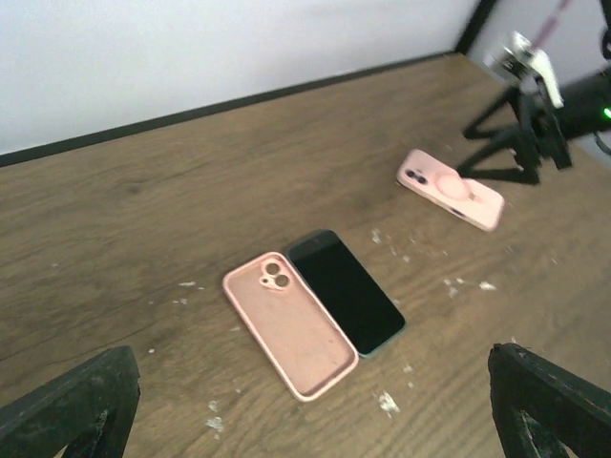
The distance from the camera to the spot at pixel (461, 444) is 13.9in.
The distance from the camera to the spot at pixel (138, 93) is 19.9in.
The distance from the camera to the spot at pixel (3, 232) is 15.3in.
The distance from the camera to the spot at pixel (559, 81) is 28.6in.
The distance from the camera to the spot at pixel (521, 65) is 13.5in.
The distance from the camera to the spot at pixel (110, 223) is 16.4in.
